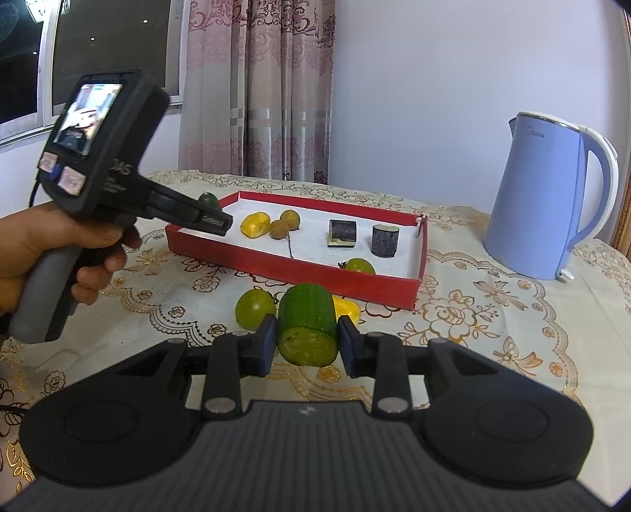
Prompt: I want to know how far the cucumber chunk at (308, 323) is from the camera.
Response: It's 12.3 cm away.

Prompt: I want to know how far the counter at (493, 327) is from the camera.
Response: It's 24.1 cm away.

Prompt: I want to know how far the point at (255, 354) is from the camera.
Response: It's 8.9 cm away.

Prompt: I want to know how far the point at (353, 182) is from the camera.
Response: It's 135.4 cm away.

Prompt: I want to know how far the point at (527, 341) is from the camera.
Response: It's 22.0 cm away.

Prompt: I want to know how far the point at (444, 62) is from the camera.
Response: It's 86.5 cm away.

